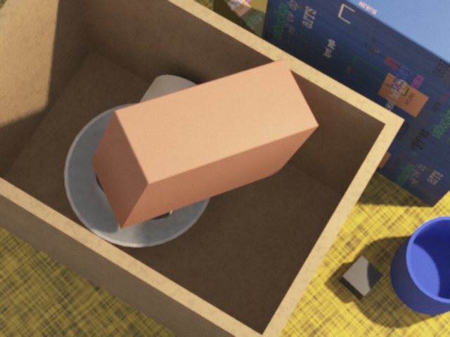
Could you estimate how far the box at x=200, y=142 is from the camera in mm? Roughly 714 mm.
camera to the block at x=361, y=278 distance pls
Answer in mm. Close to 917 mm.
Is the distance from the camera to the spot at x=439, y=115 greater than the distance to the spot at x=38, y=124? No.
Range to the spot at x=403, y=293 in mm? 917 mm from the camera.
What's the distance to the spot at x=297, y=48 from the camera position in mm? 831 mm or so.
